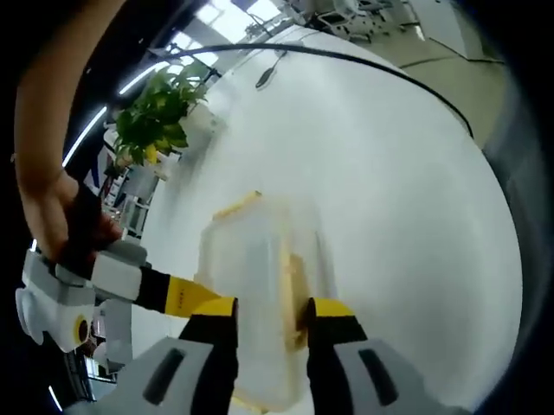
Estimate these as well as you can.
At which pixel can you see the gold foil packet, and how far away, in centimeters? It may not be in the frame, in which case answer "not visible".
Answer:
not visible
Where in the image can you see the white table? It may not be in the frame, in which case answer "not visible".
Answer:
x=399, y=199
